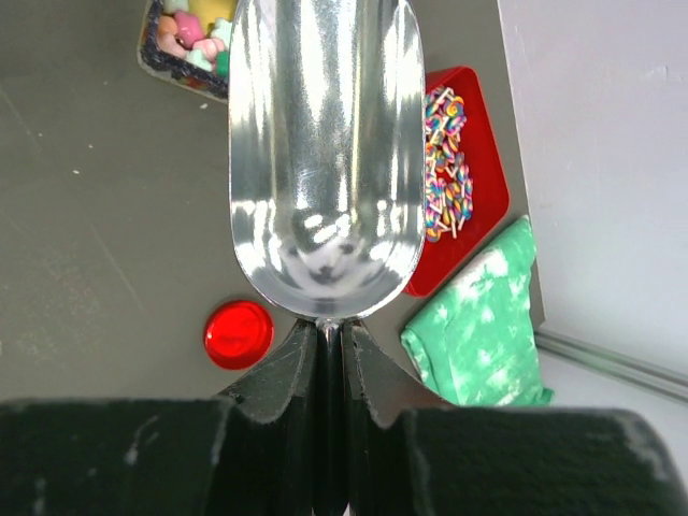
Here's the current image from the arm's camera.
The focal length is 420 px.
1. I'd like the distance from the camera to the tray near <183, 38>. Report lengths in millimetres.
around 303 mm
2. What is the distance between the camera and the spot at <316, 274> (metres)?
around 0.124 m
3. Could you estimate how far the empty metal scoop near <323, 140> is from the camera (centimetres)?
around 12.0 cm
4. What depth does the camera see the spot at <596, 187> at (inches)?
around 21.5 in
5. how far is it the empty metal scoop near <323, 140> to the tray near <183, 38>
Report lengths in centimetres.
around 25.0 cm
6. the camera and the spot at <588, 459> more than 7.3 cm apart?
no
